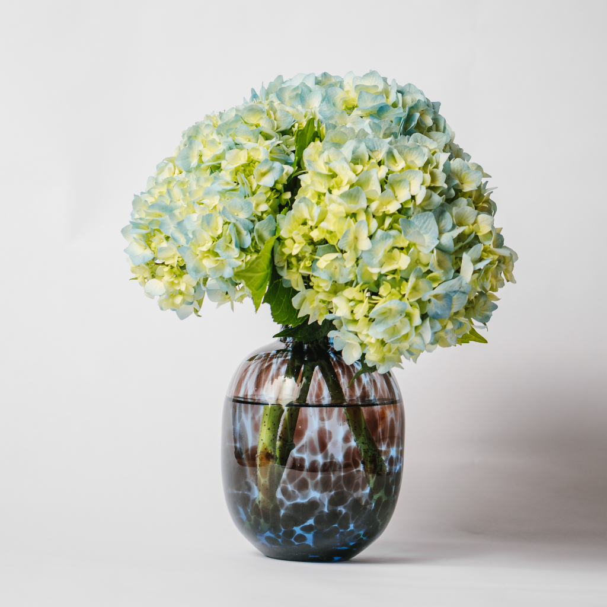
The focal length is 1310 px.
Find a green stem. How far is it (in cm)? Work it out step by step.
Position in the image: (357, 428)
Endpoints: (322, 351), (382, 489)
Apparent size = sqrt((382 - 322)**2 + (489 - 351)**2) = 150 px
Physical size ~ 13.8 cm
Depth = focal length * physical size / apparent size = 1310 * 13.8 / 150 = 120.5 cm
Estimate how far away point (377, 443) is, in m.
1.21
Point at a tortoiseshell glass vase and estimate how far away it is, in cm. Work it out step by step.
Position in the image: (310, 451)
Endpoints: (298, 342), (322, 560)
Apparent size = sqrt((322 - 298)**2 + (560 - 342)**2) = 219 px
Physical size ~ 20.2 cm
Depth = focal length * physical size / apparent size = 1310 * 20.2 / 219 = 120.8 cm
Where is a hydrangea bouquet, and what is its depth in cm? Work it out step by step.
Position in the image: (326, 220)
Endpoints: (137, 196), (514, 254)
Apparent size = sqrt((514 - 137)**2 + (254 - 196)**2) = 381 px
Physical size ~ 31.7 cm
Depth = focal length * physical size / apparent size = 1310 * 31.7 / 381 = 109.0 cm
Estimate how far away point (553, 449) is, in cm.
161.4
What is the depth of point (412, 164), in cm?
107.0
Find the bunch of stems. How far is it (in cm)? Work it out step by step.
Position in the image: (289, 415)
Endpoints: (268, 523), (326, 345)
Apparent size = sqrt((326 - 268)**2 + (523 - 345)**2) = 187 px
Physical size ~ 17.2 cm
Depth = focal length * physical size / apparent size = 1310 * 17.2 / 187 = 120.5 cm
